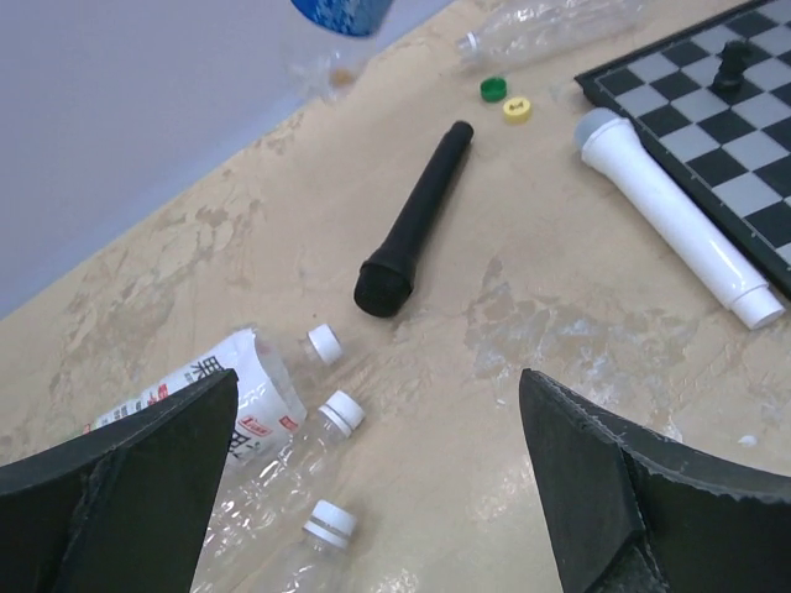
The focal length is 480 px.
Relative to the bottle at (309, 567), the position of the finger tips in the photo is higher.
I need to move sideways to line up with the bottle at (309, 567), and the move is 5.0cm left.
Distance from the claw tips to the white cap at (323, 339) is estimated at 23.0cm.
